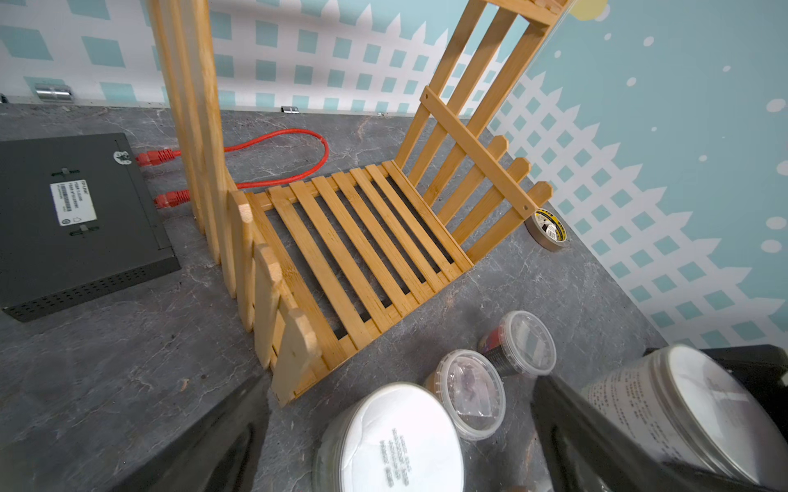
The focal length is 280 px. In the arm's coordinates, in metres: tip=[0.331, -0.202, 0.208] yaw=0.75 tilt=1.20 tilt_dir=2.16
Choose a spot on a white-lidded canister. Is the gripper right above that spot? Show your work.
White-lidded canister: at (390, 445)
Where the gripper would land: (332, 435)
Gap right in the image ~ 0.033 m
Gap up in the image ~ -0.005 m
Image right, in the arm's axes = (cos(yaw), sin(yaw)) = (cos(0.75), sin(0.75)) = (0.732, 0.682)
Image up, in the arm's axes = (-sin(yaw), cos(yaw)) = (-0.682, 0.732)
Move = gap right * image right + gap up * image up = 0.033 * (0.732, 0.682) + (-0.005) * (-0.682, 0.732) = (0.028, 0.019) m
Target = tip + move = (0.331, -0.202) + (0.028, 0.019) = (0.359, -0.183) m
Distance to move = sqrt(0.028**2 + 0.019**2) = 0.034 m
Lined up (within 0.02 m)? 0.034 >= 0.02, so no
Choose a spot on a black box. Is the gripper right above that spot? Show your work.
Black box: at (86, 241)
Where the gripper would land: (332, 435)
Gap right in the image ~ -0.214 m
Gap up in the image ~ 0.121 m
Image right, in the arm's axes = (cos(yaw), sin(yaw)) = (cos(0.75), sin(0.75)) = (0.732, 0.682)
Image up, in the arm's axes = (-sin(yaw), cos(yaw)) = (-0.682, 0.732)
Move = gap right * image right + gap up * image up = -0.214 * (0.732, 0.682) + 0.121 * (-0.682, 0.732) = (-0.239, -0.057) m
Target = tip + move = (0.331, -0.202) + (-0.239, -0.057) = (0.092, -0.259) m
Distance to move = sqrt((-0.239)**2 + (-0.057)**2) = 0.246 m
Lined up (within 0.02 m)? 0.246 >= 0.02, so no
